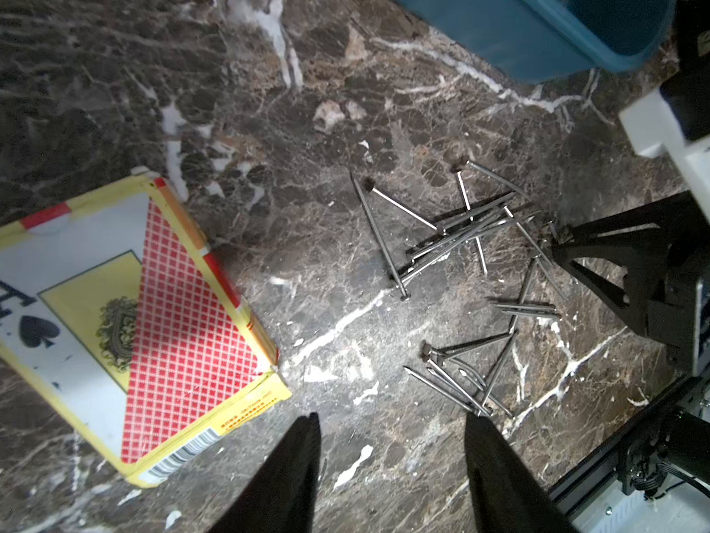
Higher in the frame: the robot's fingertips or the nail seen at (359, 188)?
The nail seen at (359, 188) is higher in the frame.
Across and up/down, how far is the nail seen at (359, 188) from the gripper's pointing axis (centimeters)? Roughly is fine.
Aligning the claw with the nail seen at (359, 188) in the gripper's frame takes 2 centimeters to the left and 5 centimeters up.
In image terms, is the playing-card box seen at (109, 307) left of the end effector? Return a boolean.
true
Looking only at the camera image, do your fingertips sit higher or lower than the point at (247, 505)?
The fingertips are higher in the camera image.
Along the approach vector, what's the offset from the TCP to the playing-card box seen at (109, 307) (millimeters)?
The playing-card box seen at (109, 307) is 28 millimeters ahead.
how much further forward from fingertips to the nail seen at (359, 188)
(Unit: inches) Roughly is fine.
Looks like 4 inches.
